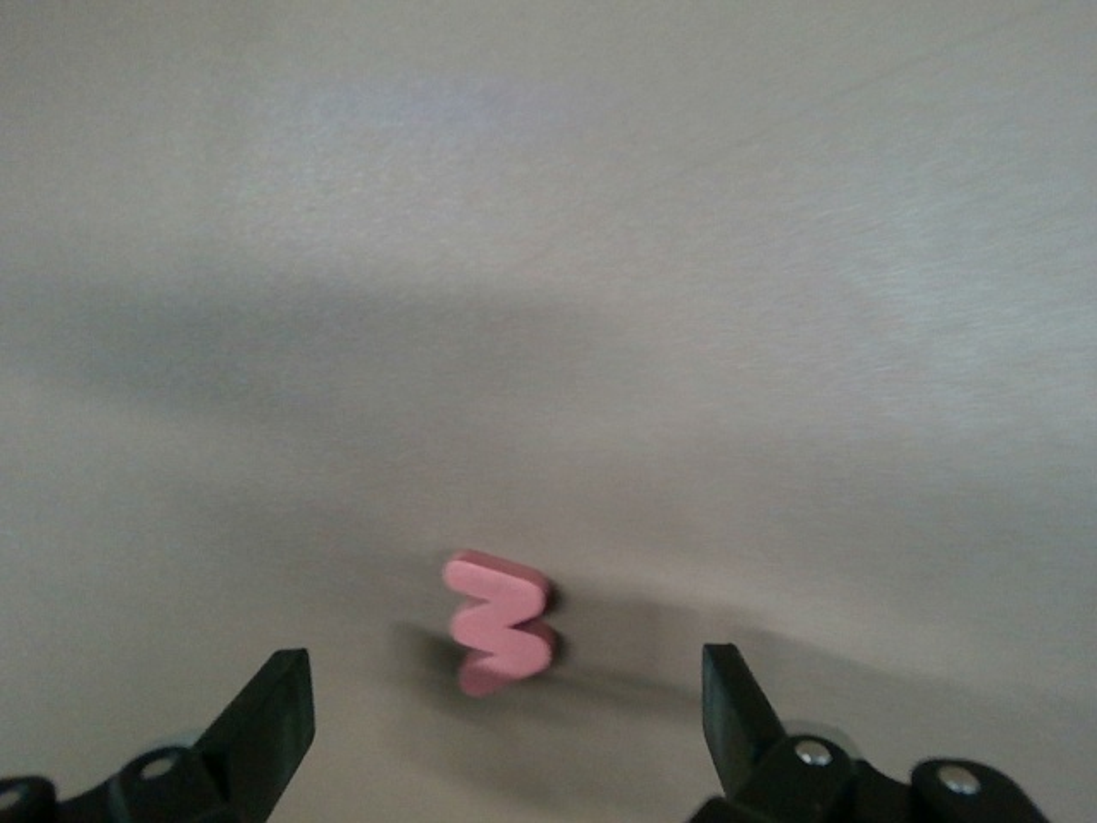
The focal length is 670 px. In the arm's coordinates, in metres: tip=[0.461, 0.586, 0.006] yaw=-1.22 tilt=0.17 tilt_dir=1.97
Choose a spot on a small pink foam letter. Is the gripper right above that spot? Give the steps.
Small pink foam letter: pixel (497, 624)
Going straight down, the gripper lands at: (508, 655)
Gap right in the picture ≈ -0.004 m
Gap up in the picture ≈ 0.008 m
Picture right, in the arm's axes = (cos(yaw), sin(yaw)) = (cos(-1.22), sin(-1.22)) = (0.344, -0.939)
Picture up, in the arm's axes = (-sin(yaw), cos(yaw)) = (0.939, 0.344)
Move = gap right × picture right + gap up × picture up = -0.004 × (0.344, -0.939) + 0.008 × (0.939, 0.344) = (0.006, 0.007) m
Target = tip + move = (0.461, 0.586) + (0.006, 0.007) = (0.467, 0.593) m
Distance to move = √(0.006² + 0.007²) = 0.009 m
Lined up (within 0.02 m)? 0.009 < 0.02, so yes
